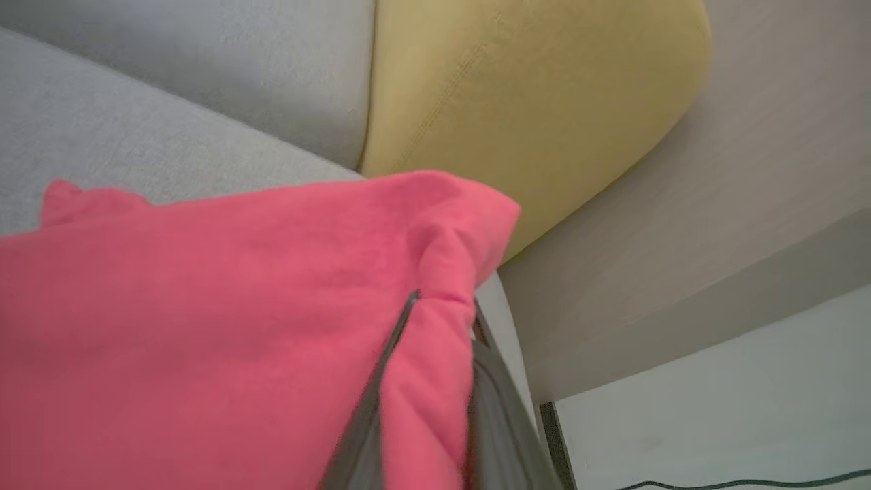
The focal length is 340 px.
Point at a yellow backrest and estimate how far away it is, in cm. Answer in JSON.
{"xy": [518, 89], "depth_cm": 35.6}
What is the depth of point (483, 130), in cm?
39.0
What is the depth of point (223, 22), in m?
0.386
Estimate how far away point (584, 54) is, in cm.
33.3
